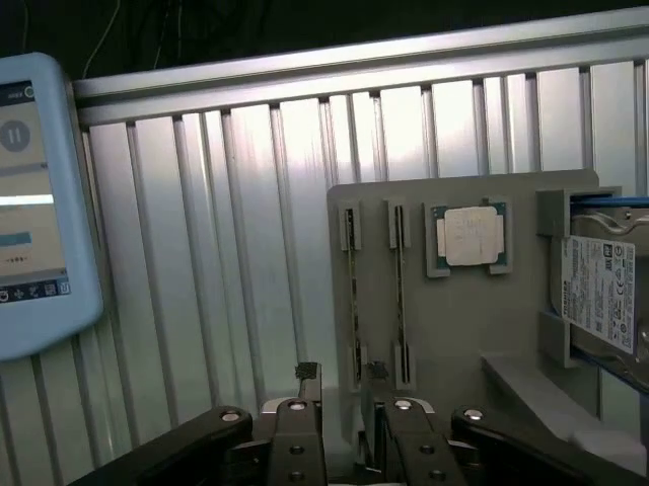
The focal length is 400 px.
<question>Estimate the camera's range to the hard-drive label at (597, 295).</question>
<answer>I'd say 0.243 meters.</answer>
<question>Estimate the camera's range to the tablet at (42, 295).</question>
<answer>I'd say 0.306 meters.</answer>
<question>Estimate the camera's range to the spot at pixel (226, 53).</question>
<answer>I'd say 1.110 meters.</answer>
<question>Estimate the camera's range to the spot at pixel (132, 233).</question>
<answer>I'd say 0.333 meters.</answer>
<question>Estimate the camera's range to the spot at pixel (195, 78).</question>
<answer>I'd say 0.315 meters.</answer>
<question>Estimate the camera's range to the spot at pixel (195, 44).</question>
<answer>I'd say 1.114 meters.</answer>
